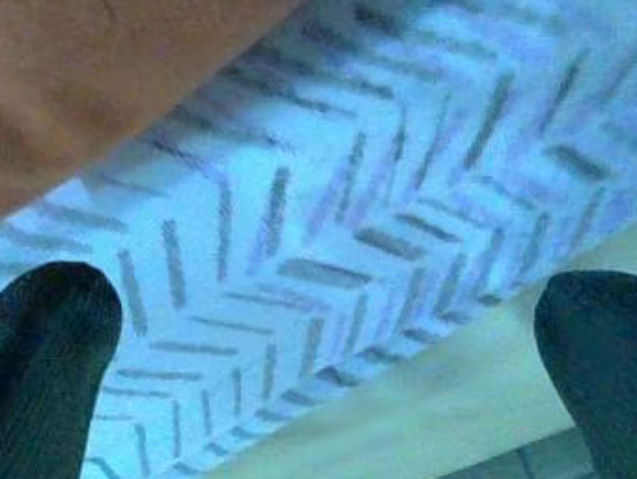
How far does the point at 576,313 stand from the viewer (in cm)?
9.5

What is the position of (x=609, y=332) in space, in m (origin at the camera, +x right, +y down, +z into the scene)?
(0.033, 0.010, 0.086)

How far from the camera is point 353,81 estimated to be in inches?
5.66

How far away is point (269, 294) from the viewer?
184 mm

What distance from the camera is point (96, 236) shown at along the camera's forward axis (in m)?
0.161

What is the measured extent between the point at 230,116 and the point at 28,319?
0.244 ft

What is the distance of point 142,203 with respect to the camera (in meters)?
0.156

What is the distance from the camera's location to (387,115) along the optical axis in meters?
0.150

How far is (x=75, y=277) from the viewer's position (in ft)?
0.307

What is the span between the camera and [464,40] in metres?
0.142

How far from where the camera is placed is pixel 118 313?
10.4cm

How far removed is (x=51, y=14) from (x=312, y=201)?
0.075 m

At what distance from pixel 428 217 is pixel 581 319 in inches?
3.26

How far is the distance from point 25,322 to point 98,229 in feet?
0.275

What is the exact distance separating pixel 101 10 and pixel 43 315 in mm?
44

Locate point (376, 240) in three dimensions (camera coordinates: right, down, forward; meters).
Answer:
(0.013, 0.000, 0.177)

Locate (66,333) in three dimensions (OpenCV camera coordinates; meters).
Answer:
(-0.028, 0.011, 0.083)
